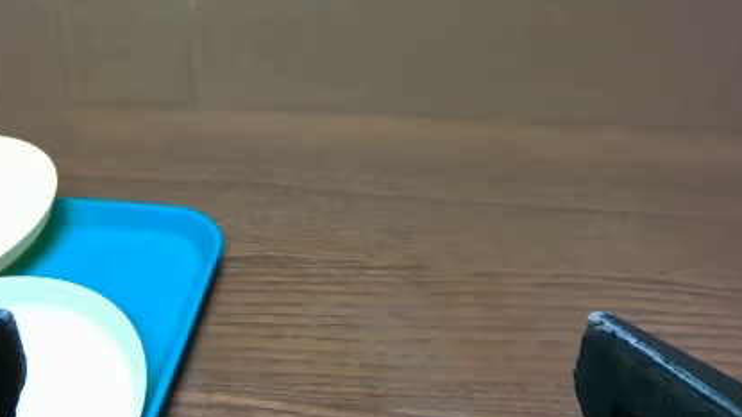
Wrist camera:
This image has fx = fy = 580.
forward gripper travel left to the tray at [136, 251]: 0.261 m.
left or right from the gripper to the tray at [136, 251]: Left.
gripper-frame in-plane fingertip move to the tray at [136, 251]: Left by 0.114 m and down by 0.174 m.
